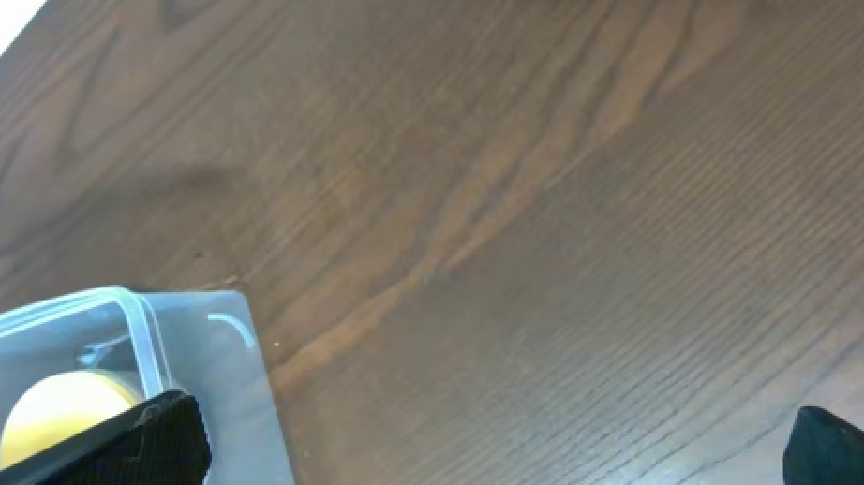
The along-axis distance from the fingertips to the container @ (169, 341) works out to 183 mm.
For alignment with the container, the direction of travel is left.
